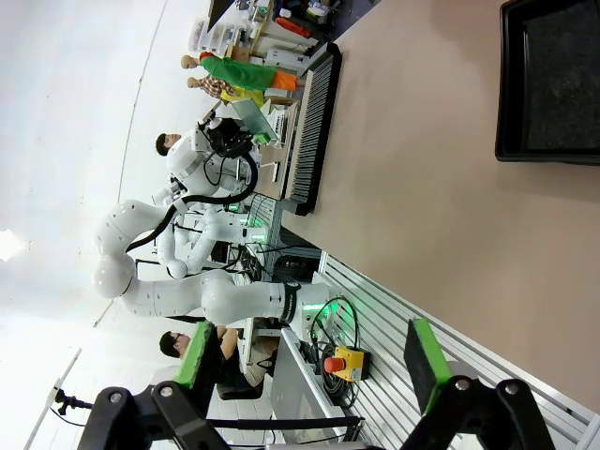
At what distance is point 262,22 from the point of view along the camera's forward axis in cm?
385.8

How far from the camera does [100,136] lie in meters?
4.44

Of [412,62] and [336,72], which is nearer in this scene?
[412,62]

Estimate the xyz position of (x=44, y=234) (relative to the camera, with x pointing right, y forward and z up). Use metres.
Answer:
(-4.211, 4.386, -0.033)

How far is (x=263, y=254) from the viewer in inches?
84.28

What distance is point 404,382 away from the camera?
0.64 metres

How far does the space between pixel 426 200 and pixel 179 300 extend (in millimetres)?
769

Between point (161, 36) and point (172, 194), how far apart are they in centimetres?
407.7

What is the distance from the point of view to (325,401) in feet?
2.88

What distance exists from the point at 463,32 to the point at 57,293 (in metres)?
6.28

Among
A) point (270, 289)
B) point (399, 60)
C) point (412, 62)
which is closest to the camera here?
point (412, 62)

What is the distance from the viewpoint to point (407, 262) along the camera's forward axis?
46.8 cm

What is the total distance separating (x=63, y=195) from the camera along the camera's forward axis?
439.9 centimetres

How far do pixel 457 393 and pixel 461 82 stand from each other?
42.1 centimetres

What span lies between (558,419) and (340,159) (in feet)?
2.16

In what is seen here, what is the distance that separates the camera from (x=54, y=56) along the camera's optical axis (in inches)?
149.07

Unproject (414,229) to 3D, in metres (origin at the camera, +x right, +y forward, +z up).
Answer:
(0.161, 0.460, 0.005)

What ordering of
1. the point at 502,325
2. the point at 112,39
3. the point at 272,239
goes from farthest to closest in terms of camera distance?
the point at 112,39 → the point at 272,239 → the point at 502,325

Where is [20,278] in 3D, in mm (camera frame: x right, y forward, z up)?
(-4850, 4309, -794)

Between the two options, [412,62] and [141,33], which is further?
[141,33]

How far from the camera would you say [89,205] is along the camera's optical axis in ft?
15.12

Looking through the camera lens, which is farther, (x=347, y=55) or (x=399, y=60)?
(x=347, y=55)

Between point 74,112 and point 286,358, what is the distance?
514.6 cm
